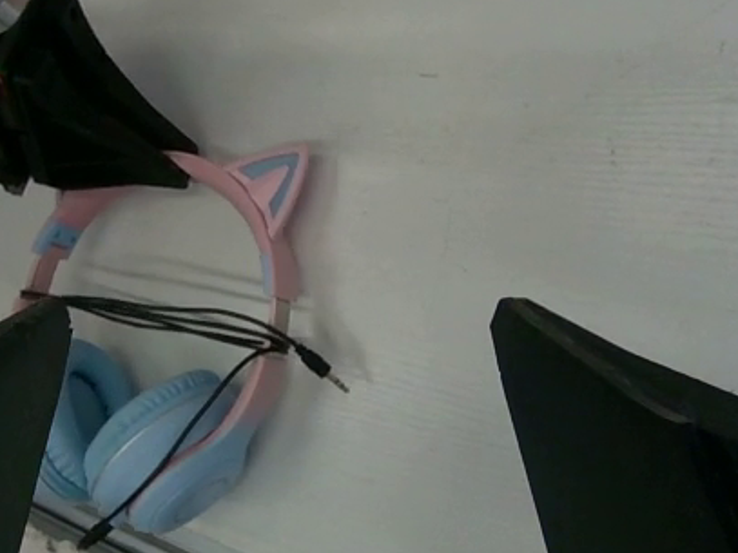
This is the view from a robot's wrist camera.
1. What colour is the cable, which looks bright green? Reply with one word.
Black
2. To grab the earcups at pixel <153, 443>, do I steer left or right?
Left.
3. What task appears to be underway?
Gripping or moving the headphones
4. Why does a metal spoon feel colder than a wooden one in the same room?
Metal conducts heat away from your hand faster than wood does.
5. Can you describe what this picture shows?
Pink and blue headphones with a cat-ear shape on the band and a black cable lie on a white surface, with black gripper parts around the edges and another black gripper-like tool at the band.
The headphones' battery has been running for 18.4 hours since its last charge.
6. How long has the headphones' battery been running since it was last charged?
It has been running for 18.4 hours since its last charge.
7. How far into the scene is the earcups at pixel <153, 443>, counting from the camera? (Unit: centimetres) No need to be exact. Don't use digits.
Thirty-four centimetres.
